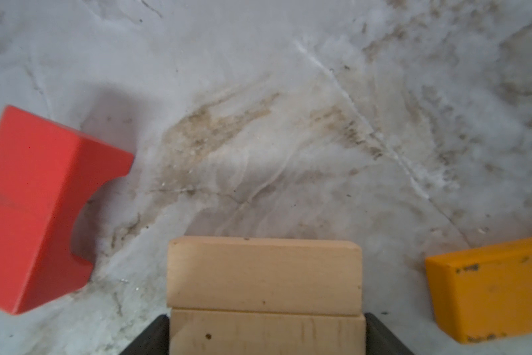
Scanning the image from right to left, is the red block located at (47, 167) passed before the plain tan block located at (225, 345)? no
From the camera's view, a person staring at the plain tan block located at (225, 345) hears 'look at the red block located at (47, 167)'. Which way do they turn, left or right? left
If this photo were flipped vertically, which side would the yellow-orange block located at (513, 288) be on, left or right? right
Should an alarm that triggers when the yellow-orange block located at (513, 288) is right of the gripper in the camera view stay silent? no
